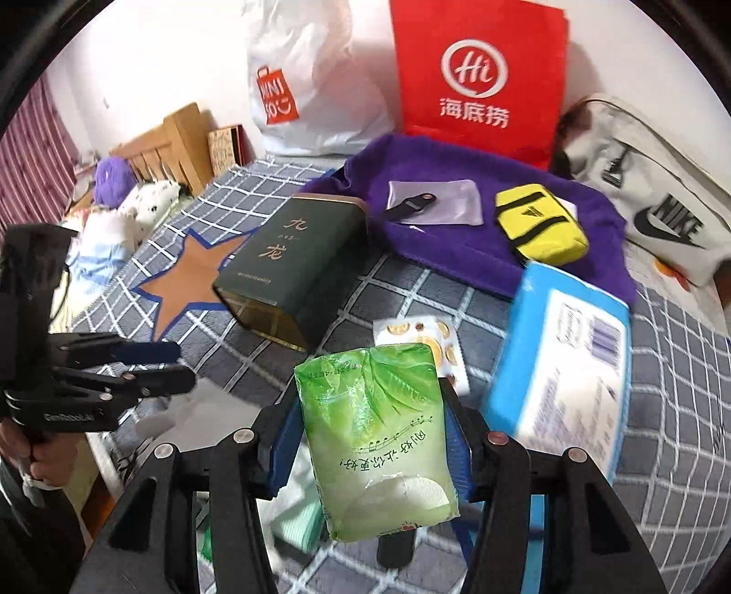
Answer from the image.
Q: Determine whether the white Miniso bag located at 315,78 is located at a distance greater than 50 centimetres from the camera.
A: No.
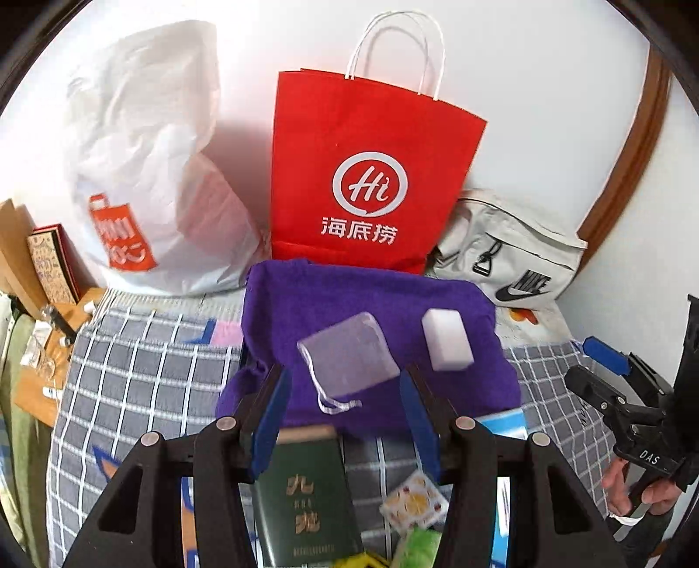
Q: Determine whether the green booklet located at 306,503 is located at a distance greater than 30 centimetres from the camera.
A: No.
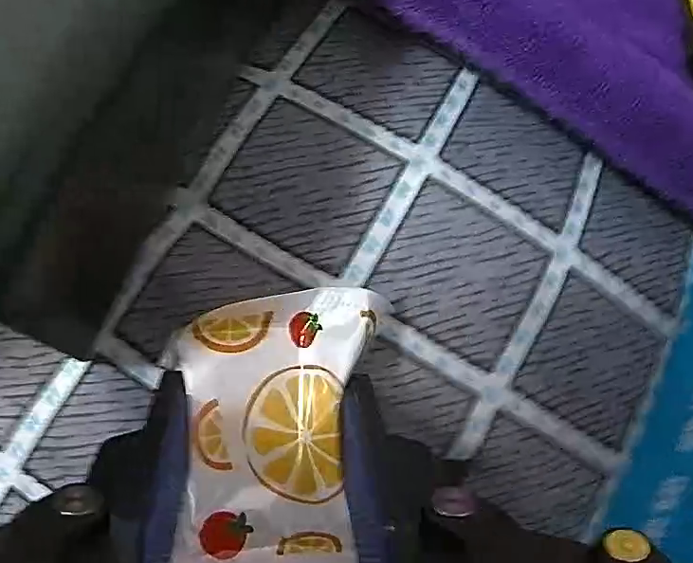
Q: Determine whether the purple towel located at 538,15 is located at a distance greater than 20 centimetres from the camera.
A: No.
